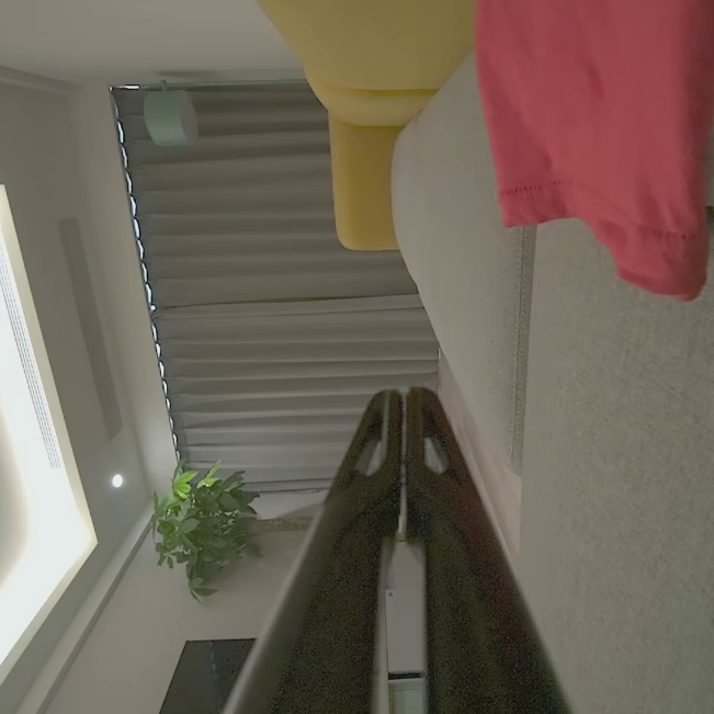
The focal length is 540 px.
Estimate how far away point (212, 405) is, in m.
4.068
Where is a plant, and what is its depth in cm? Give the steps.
Pixel: (205, 512)
Endpoints: (158, 562), (246, 489)
Apparent size = √((246 − 158)² + (562 − 489)²) = 114 px
Actual size ≈ 70.1 cm
Depth = focal length × actual size / apparent size = 540 × 70.1 / 114 = 332.1 cm
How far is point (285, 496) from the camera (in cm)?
426.3
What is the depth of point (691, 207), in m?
0.135
